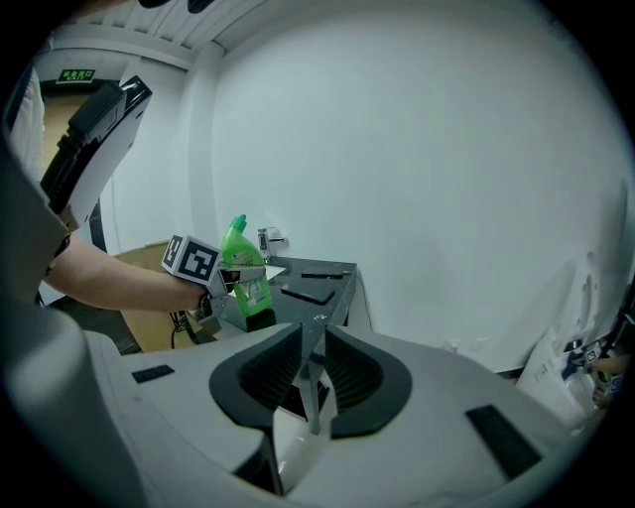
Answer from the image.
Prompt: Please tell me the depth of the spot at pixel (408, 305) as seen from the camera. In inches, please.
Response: That's 24 inches.

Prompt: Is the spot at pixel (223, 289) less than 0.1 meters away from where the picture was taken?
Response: No.

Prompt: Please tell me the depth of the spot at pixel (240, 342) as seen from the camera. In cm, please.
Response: Close to 7 centimeters.

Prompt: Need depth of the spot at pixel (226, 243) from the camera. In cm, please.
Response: Depth: 27 centimeters.

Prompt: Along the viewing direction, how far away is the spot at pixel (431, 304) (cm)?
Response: I'd say 57 centimeters.

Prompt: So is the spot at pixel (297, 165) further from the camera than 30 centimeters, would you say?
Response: Yes.

